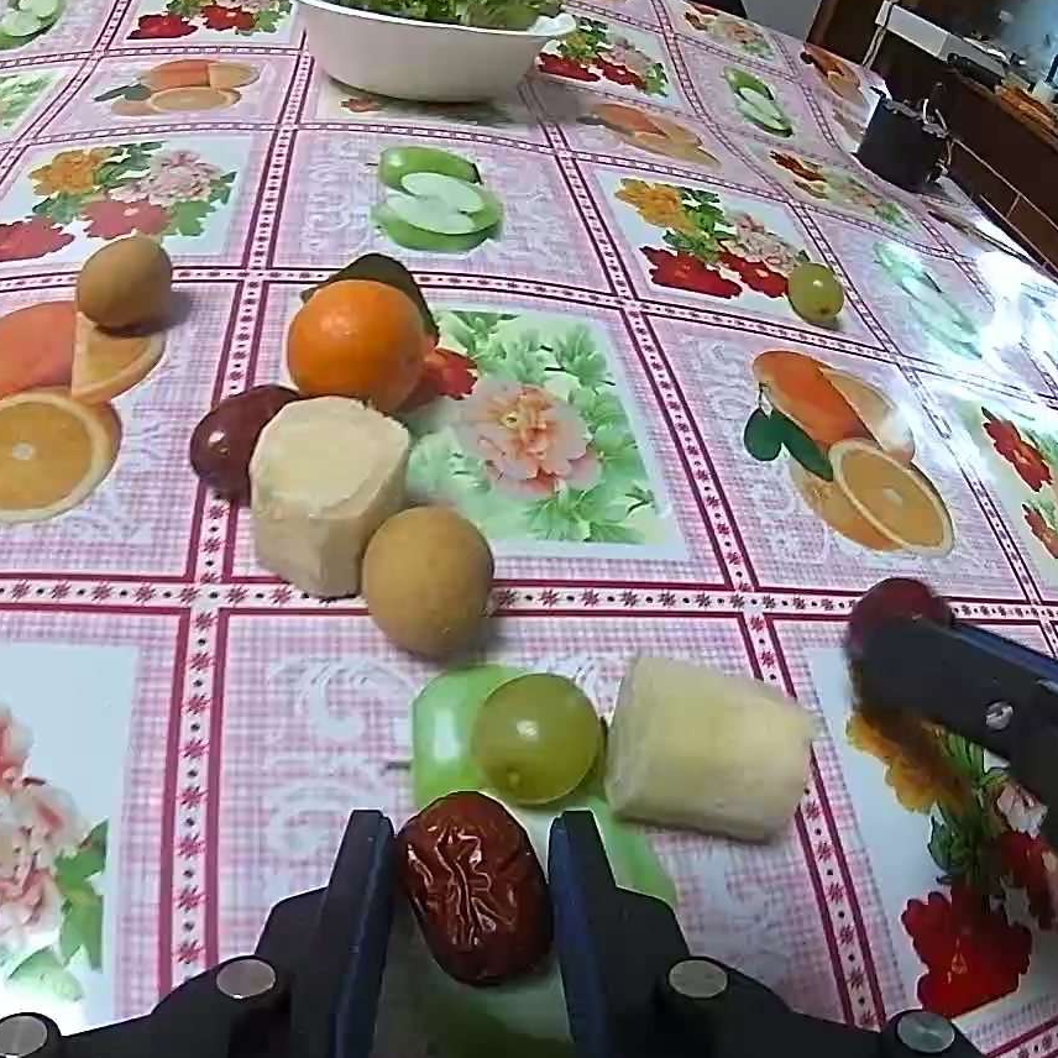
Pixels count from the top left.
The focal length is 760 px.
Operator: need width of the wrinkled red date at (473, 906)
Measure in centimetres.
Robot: 2.2 centimetres.
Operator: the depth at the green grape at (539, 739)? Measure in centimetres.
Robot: 12.9 centimetres.
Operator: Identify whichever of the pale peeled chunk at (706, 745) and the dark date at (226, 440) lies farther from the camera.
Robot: The dark date.
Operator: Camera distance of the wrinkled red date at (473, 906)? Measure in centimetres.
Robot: 11.4 centimetres.
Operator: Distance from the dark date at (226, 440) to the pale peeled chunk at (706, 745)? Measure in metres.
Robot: 0.114 metres.
